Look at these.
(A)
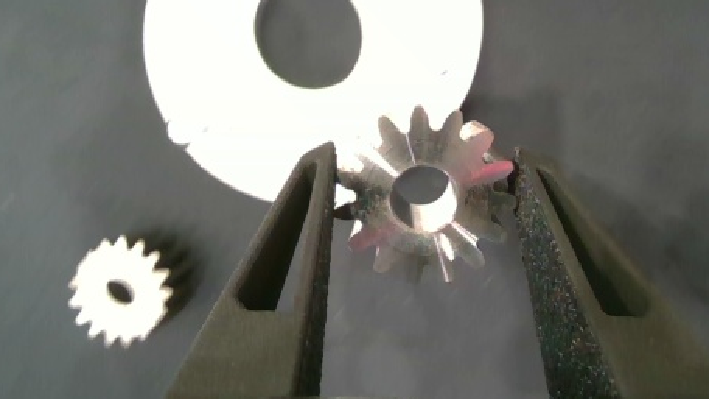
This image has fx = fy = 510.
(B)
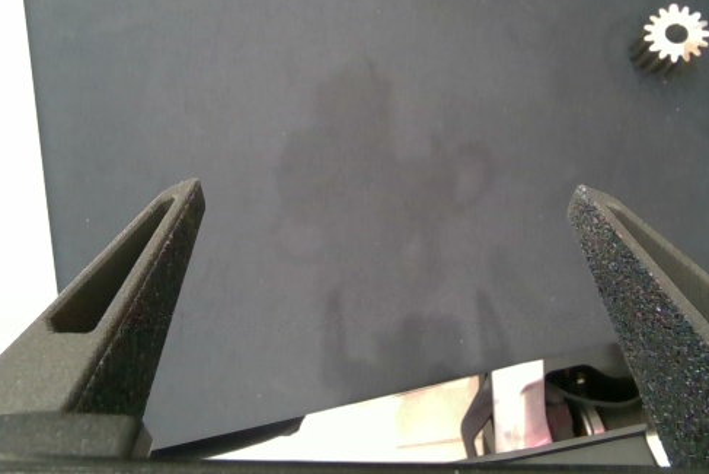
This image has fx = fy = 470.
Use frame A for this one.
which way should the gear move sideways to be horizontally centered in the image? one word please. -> right
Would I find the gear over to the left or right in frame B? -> right
